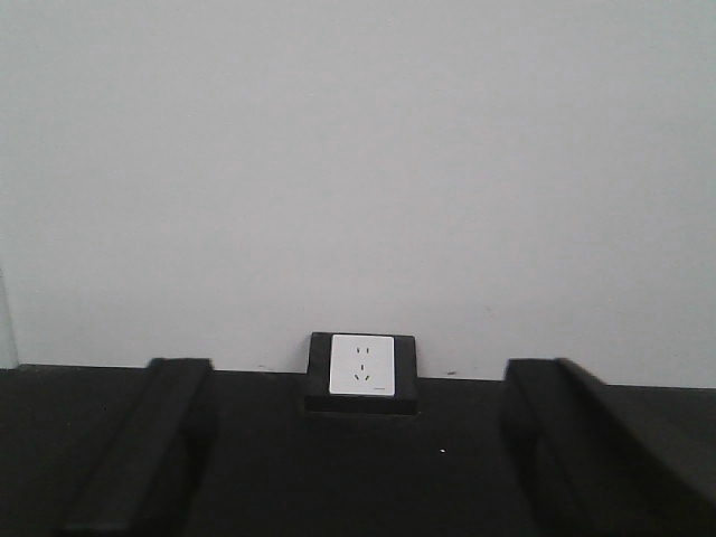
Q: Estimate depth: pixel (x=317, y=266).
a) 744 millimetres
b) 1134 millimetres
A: a
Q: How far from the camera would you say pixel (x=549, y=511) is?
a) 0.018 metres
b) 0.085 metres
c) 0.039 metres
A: b
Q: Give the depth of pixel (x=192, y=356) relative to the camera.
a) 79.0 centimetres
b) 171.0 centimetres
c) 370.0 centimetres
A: a
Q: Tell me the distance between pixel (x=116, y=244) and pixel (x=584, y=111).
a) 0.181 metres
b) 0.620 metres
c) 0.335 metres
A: b
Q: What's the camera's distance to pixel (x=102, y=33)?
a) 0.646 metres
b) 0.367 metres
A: a
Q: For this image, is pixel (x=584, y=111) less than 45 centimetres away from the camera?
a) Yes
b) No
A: b
